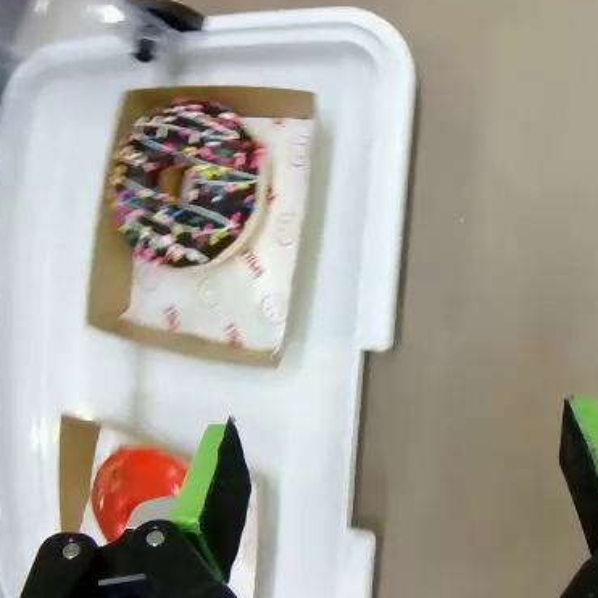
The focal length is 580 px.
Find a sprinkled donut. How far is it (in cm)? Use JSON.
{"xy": [197, 139], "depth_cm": 29.6}
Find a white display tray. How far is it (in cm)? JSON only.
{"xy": [53, 365], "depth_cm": 35.3}
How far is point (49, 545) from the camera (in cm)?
8.4
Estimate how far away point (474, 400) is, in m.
0.298
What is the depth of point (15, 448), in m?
0.355
